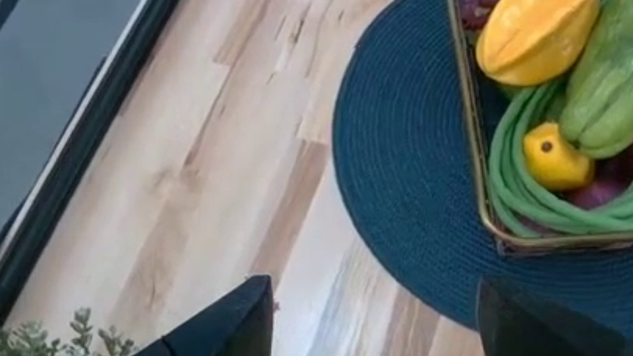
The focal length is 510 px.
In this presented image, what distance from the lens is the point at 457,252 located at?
1.318ft

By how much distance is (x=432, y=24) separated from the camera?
0.495 meters

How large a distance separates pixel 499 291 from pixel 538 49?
0.996 feet

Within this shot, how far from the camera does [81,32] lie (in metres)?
1.782

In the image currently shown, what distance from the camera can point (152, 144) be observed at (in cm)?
49.9

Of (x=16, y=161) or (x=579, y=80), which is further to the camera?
(x=16, y=161)

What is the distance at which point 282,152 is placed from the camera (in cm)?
46.9

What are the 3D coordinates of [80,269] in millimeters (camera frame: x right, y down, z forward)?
(-216, 84, 460)

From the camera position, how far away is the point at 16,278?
18.02 inches

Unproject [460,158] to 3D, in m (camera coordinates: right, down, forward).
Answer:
(0.124, -0.016, 0.434)

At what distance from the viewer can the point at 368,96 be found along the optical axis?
47.5 cm

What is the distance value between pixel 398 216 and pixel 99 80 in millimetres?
334

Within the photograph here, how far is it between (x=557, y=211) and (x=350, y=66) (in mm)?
255

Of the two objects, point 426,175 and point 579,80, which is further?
point 426,175

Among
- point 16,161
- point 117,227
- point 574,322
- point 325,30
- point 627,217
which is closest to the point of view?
point 574,322

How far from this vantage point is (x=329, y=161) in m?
0.457

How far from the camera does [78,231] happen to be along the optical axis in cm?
47.5

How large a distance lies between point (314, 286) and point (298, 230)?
51 mm

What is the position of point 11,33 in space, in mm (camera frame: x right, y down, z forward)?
(-1086, -512, 1843)

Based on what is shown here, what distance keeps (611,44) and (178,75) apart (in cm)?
38.9

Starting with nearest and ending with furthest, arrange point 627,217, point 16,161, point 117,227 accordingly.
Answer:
point 627,217 < point 117,227 < point 16,161

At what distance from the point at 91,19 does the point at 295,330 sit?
1726 millimetres
